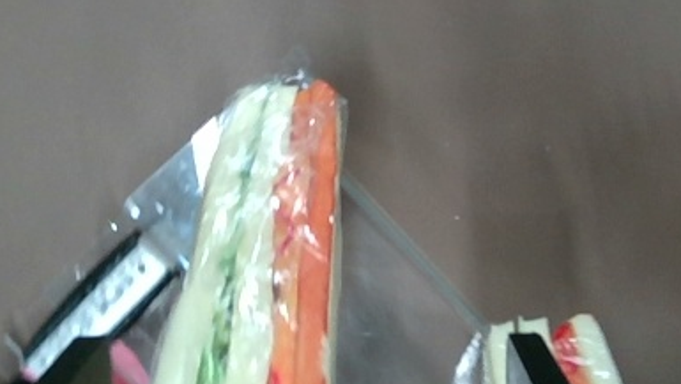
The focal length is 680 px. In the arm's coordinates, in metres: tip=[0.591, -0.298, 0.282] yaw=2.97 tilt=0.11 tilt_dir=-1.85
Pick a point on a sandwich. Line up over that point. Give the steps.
Sandwich: pixel (250, 284)
Where the gripper would land: (328, 258)
Offset right in the picture ≈ -0.025 m
Offset up in the picture ≈ -0.004 m
Picture right, in the arm's axes = (cos(yaw), sin(yaw)) = (cos(2.97), sin(2.97)) = (-0.985, 0.171)
Picture up, in the arm's axes = (-sin(yaw), cos(yaw)) = (-0.171, -0.985)
Move = offset right × picture right + offset up × picture up = -0.025 × (-0.985, 0.171) + (-0.004) × (-0.171, -0.985) = (0.025, 0.000) m
Target = tip + move = (0.591, -0.298) + (0.025, 0.000) = (0.616, -0.298) m
Length of the move = √(0.025² + 0.000²) = 0.025 m
Already lined up (within 0.02 m)? 0.025 ≥ 0.02, so no
